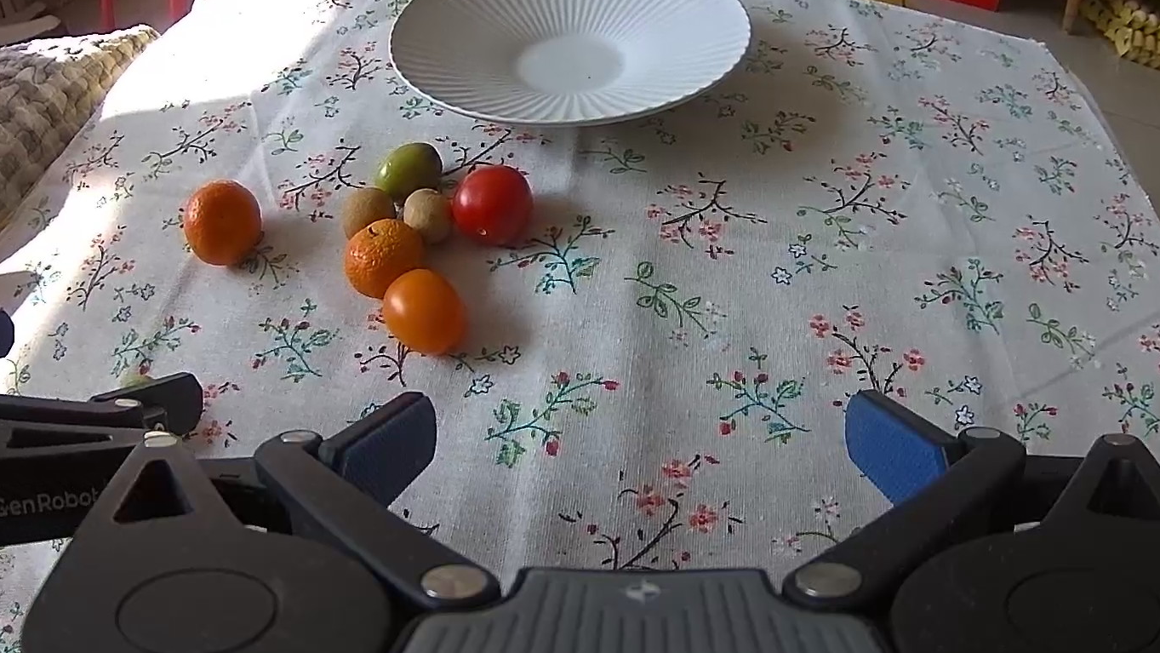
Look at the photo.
<question>How far away from the viewer does the orange tomato at (x=422, y=310) sit? Roughly is fine.</question>
<answer>Roughly 0.24 meters.</answer>
<question>The orange tomato at (x=422, y=310) less wide than 0.02 meters? Yes or no?</question>
<answer>No</answer>
<question>Depth reading at the lone orange? Roughly is fine.</question>
<answer>Approximately 0.25 meters.</answer>
<question>what depth is the white ribbed plate at
Roughly is fine.</question>
<answer>0.35 meters, roughly.</answer>
<question>Along the viewing direction, how far away is the red tomato at (x=493, y=203)? Roughly is fine.</question>
<answer>0.27 meters from the camera.</answer>
